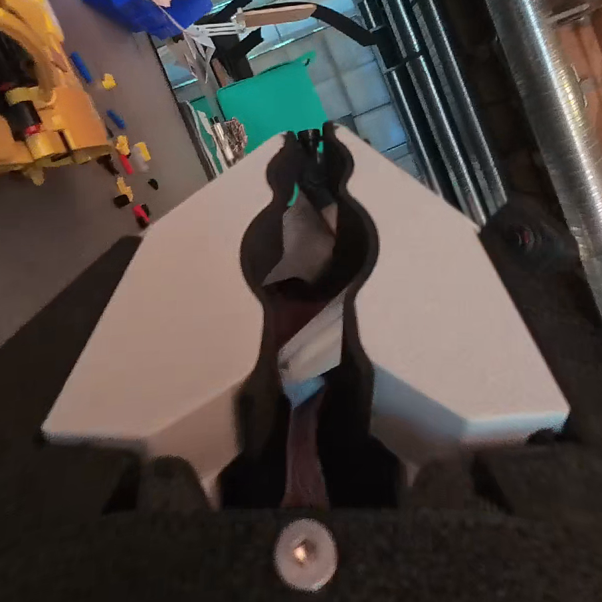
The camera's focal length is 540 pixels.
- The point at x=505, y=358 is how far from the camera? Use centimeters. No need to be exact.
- 8 cm.
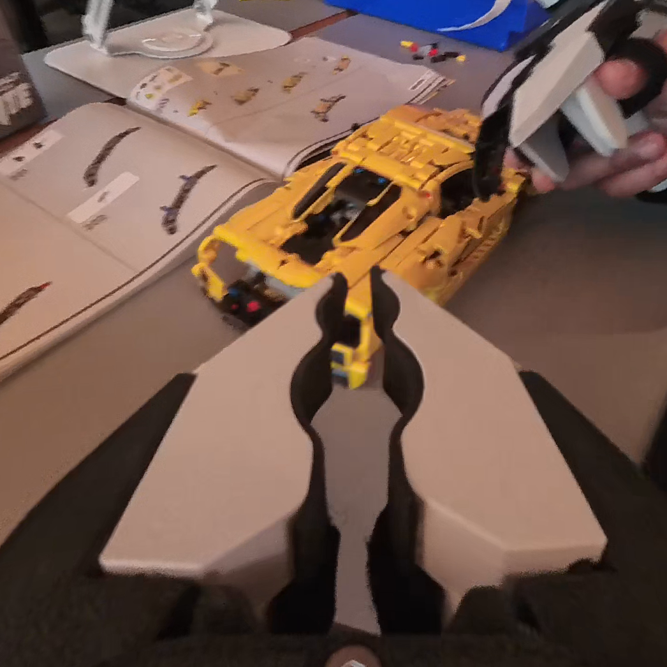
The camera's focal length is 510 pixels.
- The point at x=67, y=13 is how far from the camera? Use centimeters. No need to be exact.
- 239 cm.
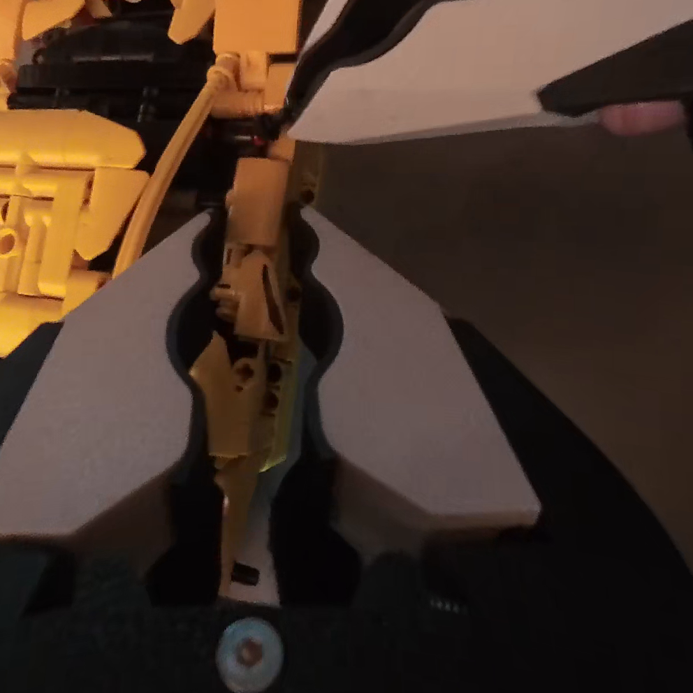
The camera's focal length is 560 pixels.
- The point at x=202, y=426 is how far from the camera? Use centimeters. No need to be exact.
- 8 cm.
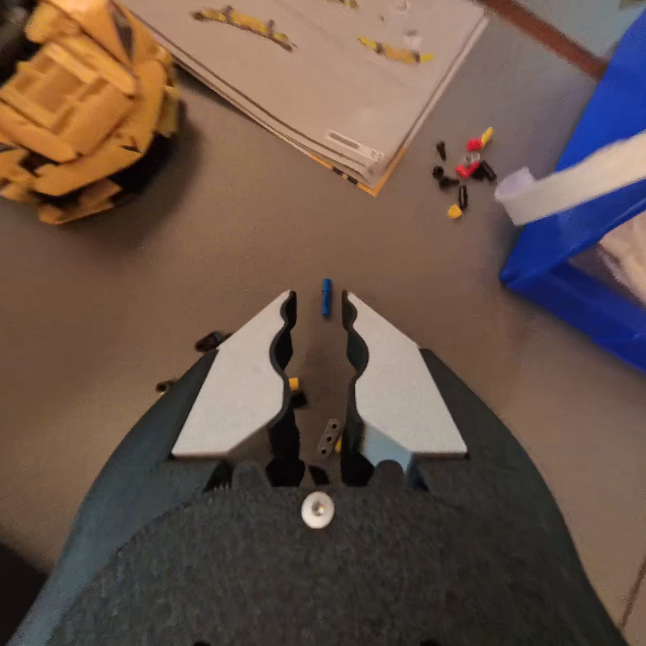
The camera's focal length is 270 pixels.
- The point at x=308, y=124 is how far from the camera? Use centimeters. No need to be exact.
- 20 cm.
